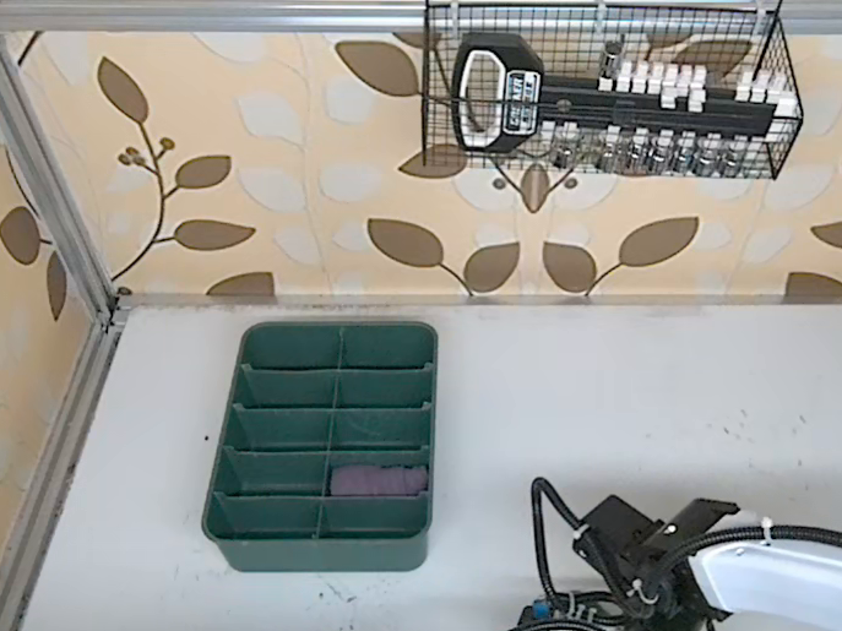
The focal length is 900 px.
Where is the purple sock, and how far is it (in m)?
(352, 479), 0.982 m
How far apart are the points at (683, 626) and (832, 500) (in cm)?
36.7
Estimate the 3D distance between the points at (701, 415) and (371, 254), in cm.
47.7
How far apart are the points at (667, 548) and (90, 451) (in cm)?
73.4
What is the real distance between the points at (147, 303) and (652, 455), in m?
0.711
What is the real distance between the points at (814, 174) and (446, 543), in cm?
63.0
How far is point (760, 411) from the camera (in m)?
1.105
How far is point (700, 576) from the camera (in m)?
0.655
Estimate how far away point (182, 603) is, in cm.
95.7
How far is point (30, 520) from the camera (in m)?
1.070
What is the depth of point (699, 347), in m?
1.216
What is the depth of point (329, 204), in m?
1.140
